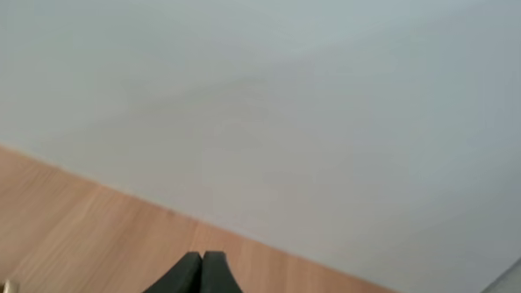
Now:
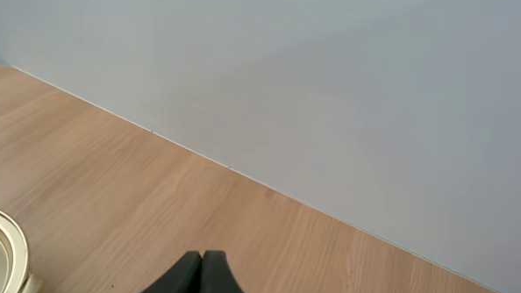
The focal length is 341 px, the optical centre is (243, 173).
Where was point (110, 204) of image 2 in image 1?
[20, 233]
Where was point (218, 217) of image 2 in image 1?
[127, 236]
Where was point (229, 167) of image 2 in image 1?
[134, 194]
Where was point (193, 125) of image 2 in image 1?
[99, 158]
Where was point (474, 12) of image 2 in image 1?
[299, 75]
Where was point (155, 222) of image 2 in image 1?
[68, 245]
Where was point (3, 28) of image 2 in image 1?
out of view
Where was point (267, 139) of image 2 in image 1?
[166, 167]
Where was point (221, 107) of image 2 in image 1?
[125, 142]
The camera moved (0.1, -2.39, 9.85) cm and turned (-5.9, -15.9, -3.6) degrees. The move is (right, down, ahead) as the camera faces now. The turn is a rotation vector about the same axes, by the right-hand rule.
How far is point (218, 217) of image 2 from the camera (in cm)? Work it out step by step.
In image 1: (127, 236)
Lens distortion: small
With the camera's turn undone = (127, 236) rotated by (5.9, 15.9, 3.6) degrees = (224, 194)
Shift in y = 194 − 217 = -23 px
Pixels from centre = 194 − 173 = 21 px
Depth = (focal length × move down − pixels from centre × move ahead) / shift = (341 × (-2.39) − 21 × 9.85) / (-23) = (-814.99 − 206.85) / (-23) = -1021.84 / (-23) = 44.4 cm
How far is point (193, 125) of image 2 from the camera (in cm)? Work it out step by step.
In image 1: (99, 158)
Lens distortion: small
With the camera's turn undone = (99, 158) rotated by (5.9, 15.9, 3.6) degrees = (202, 119)
Shift in x = 202 − 193 = 9 px, too small to triangulate
Estimated depth ≈ 49.2 cm
